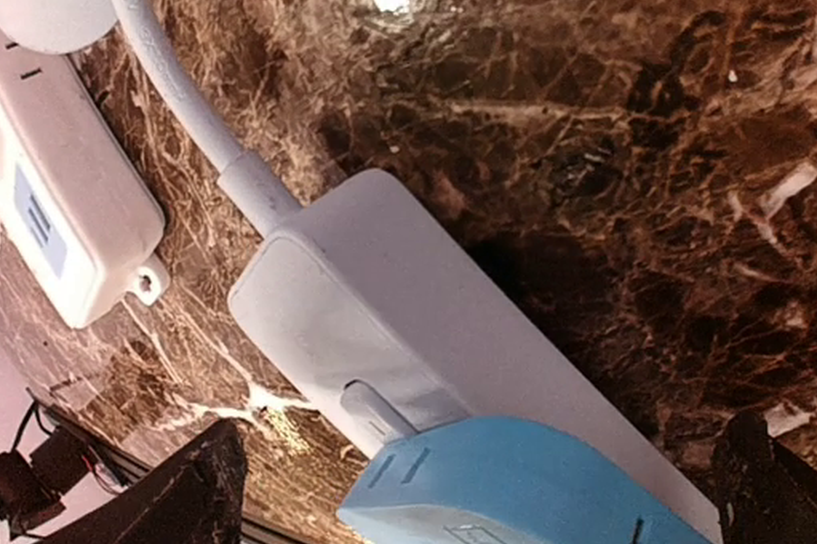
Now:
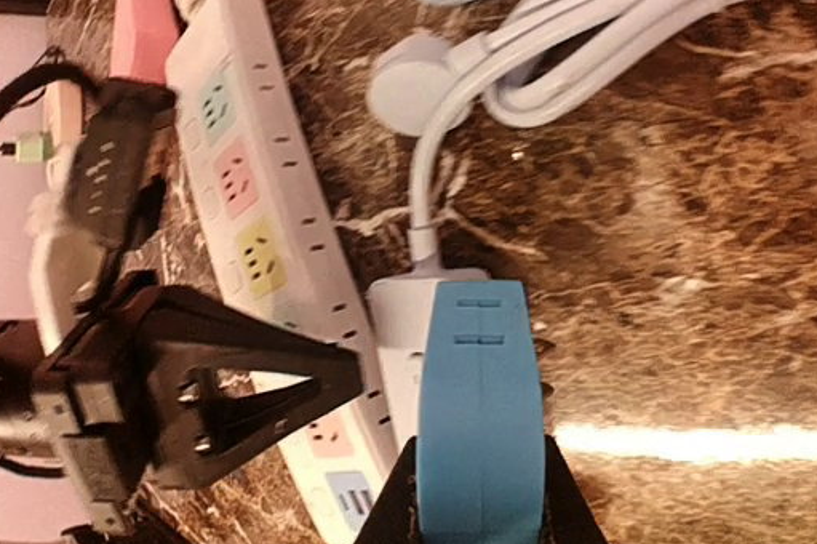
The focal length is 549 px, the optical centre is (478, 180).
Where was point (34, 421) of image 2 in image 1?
out of view
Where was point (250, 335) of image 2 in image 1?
moved
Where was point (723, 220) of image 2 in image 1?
out of view
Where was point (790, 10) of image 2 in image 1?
out of view
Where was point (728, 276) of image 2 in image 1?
out of view
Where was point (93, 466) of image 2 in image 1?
out of view
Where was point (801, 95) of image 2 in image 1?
out of view
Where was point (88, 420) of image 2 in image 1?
out of view
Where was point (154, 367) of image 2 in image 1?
out of view
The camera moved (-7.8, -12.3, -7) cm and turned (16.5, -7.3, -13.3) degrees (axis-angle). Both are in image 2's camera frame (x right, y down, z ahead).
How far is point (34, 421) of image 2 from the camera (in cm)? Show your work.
In image 1: out of view, so can't triangulate
Depth by eye ≈ 13.4 cm
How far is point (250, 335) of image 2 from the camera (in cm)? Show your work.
In image 1: it moved, so can't triangulate
Depth by eye ≈ 17.4 cm
